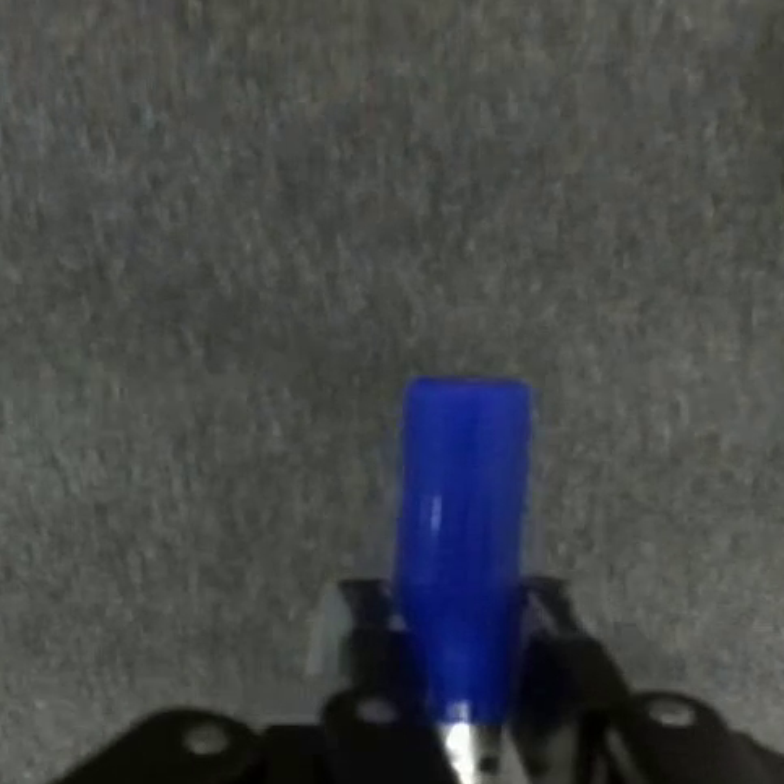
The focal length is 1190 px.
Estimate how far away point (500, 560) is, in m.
0.162
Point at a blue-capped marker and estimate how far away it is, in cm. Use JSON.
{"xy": [466, 414], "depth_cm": 16.0}
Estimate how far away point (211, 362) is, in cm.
22.0
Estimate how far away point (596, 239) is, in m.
0.217
